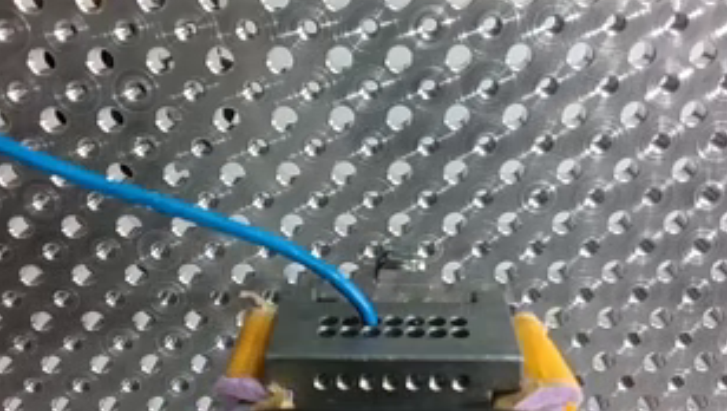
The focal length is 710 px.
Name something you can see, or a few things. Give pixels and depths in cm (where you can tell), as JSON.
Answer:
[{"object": "blue cable", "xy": [121, 194]}, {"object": "black connector", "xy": [395, 338], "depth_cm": 12.2}]

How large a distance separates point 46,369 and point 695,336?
0.848ft

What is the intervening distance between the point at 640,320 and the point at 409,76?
0.13m

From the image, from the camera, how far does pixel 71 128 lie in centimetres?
25.3

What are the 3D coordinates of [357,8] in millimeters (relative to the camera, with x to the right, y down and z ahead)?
(-2, -64, 234)

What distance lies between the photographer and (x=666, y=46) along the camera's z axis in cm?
23.4

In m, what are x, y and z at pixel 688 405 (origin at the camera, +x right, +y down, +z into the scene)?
(0.133, 0.082, 0.285)

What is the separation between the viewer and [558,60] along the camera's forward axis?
0.778ft

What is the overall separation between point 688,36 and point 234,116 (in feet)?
0.51

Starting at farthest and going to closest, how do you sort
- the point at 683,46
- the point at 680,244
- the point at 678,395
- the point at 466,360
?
the point at 678,395, the point at 680,244, the point at 683,46, the point at 466,360

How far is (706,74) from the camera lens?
237 millimetres

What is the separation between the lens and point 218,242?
0.873 ft

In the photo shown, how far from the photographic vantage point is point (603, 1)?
0.23 metres

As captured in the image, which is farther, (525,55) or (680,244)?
(680,244)

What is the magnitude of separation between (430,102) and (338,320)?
5.21 inches

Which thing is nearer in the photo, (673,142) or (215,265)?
(673,142)

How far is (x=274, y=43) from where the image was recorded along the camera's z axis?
0.786 ft

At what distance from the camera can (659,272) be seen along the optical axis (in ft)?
0.87
